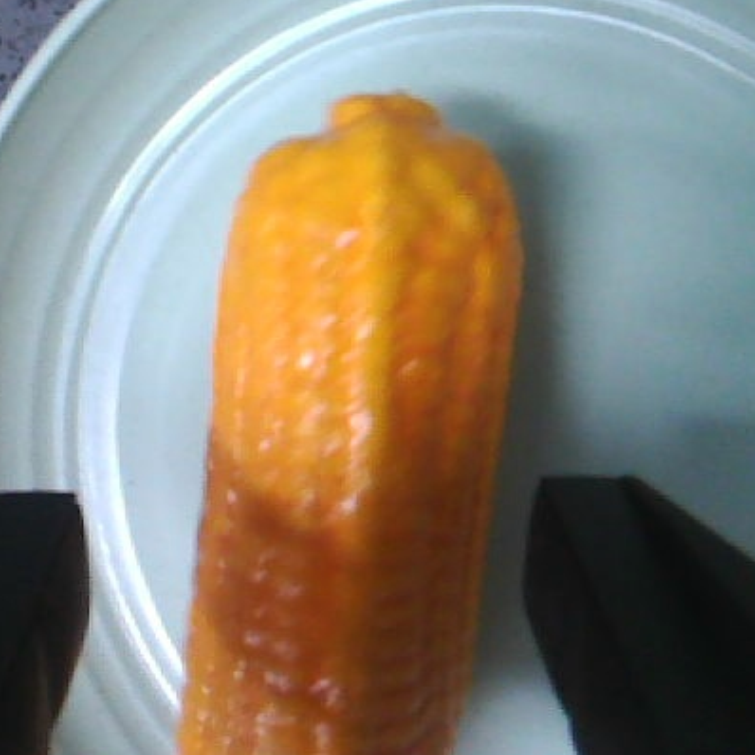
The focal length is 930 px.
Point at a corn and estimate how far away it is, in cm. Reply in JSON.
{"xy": [372, 270], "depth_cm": 12.6}
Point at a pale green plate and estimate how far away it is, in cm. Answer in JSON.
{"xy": [666, 42], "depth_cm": 14.7}
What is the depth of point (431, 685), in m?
0.133
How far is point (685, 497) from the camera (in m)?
0.149
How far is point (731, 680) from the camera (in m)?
0.085
